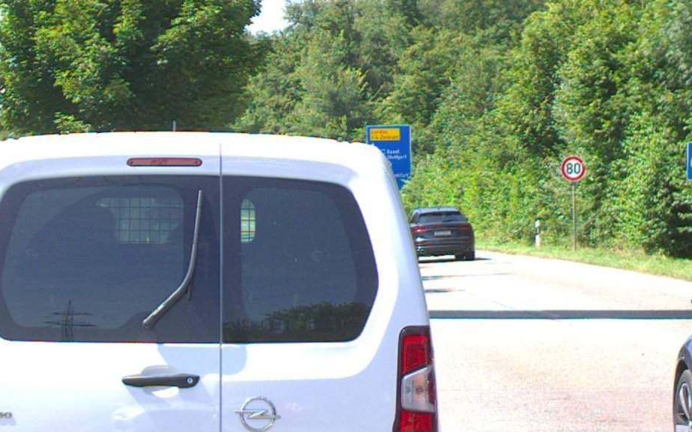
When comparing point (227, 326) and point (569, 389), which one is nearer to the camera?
point (227, 326)

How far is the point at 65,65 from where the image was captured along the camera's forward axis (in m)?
48.1

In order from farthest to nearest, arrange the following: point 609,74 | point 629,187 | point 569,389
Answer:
point 629,187 > point 609,74 > point 569,389

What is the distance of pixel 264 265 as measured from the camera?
316 inches

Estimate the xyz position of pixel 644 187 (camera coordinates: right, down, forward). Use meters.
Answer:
(8.22, -0.78, 70.59)

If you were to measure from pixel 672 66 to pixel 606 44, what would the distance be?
355 inches

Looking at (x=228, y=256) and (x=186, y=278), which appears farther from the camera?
(x=186, y=278)

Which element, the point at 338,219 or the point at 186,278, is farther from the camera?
the point at 186,278

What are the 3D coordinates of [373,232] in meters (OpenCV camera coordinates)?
(0.09, 0.05, 8.12)

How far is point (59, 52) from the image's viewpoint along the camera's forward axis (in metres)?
48.5

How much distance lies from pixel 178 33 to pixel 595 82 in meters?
26.3

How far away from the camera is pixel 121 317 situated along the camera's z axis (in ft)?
26.5

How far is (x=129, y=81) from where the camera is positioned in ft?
157

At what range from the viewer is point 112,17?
154ft

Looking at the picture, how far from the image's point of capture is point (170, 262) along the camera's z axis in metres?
9.58

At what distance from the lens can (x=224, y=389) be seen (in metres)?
7.92

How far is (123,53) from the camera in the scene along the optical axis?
47.7 metres

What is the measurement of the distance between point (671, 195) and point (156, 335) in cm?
5916

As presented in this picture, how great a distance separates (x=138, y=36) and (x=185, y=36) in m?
1.25

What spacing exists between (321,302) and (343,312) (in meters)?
1.35

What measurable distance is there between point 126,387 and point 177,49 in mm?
40375

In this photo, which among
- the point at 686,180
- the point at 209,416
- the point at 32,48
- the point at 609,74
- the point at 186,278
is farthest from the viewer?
the point at 609,74

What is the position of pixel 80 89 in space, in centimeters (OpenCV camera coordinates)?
(-506, -240, 4853)
